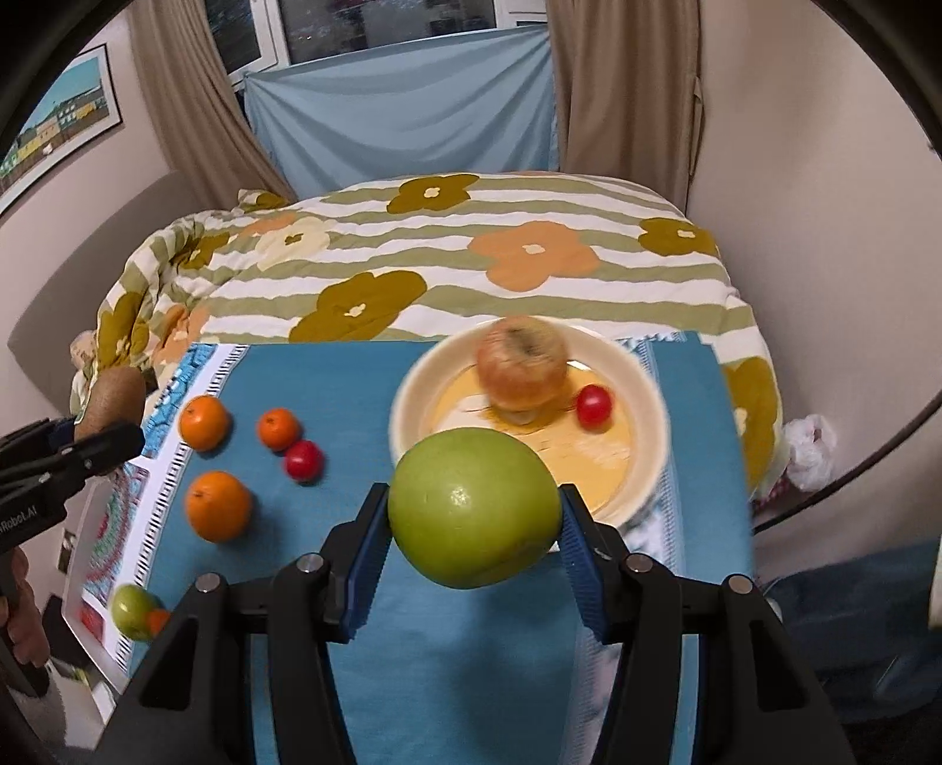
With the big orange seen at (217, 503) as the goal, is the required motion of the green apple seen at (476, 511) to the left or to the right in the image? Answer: Left.
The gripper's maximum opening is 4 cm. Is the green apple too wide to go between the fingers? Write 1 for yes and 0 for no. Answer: 1
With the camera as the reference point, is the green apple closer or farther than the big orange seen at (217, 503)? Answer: Closer.
